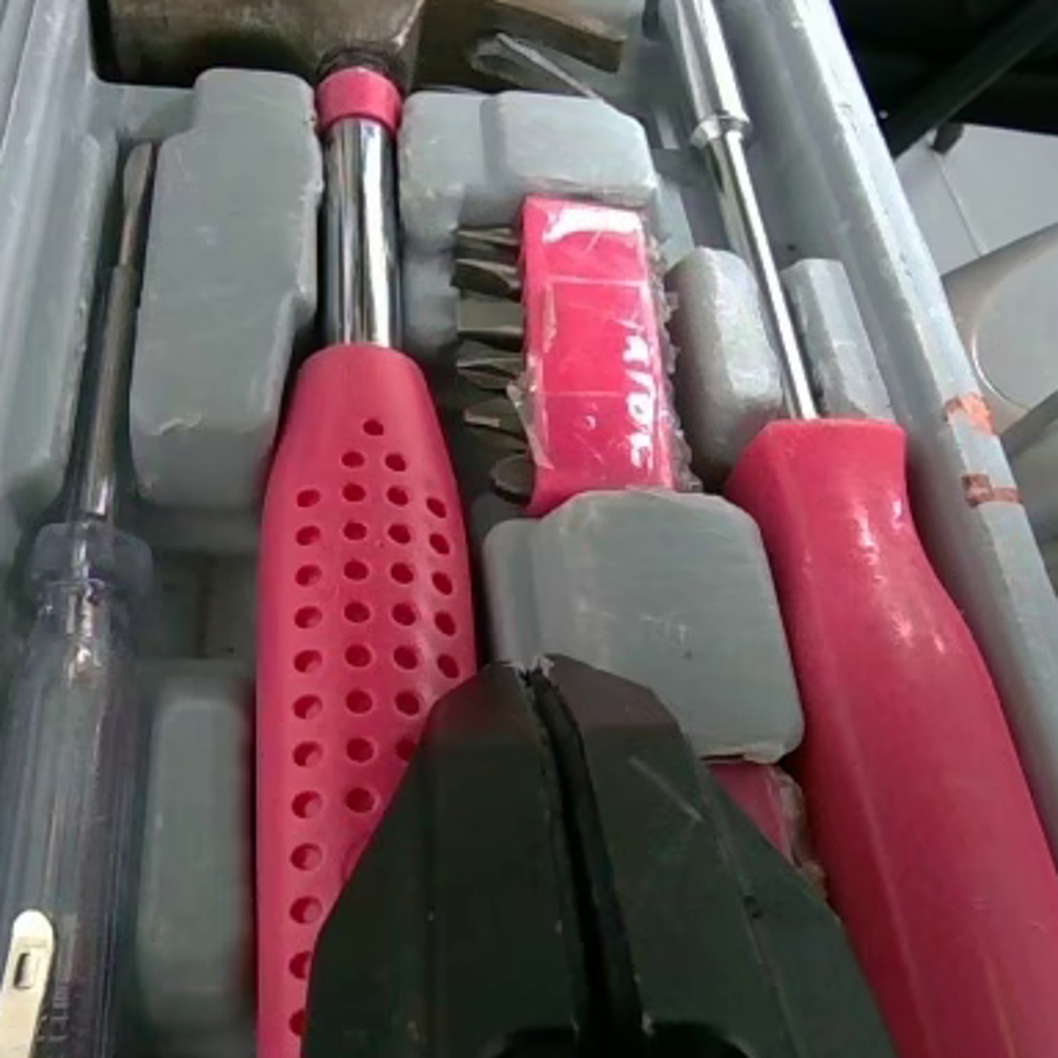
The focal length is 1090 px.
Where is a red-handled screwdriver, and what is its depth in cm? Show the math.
Location: (907, 767)
Opposite edges: (817, 835), (1021, 766)
Size in the image = sqrt((1021 - 817)**2 + (835 - 766)**2) = 215 px
Physical size ~ 2.1 cm
Distance = focal length * physical size / size in the image = 1090 * 2.1 / 215 = 10.6 cm
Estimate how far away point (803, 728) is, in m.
0.11
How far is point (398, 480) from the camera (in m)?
0.11
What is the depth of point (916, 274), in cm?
14.0
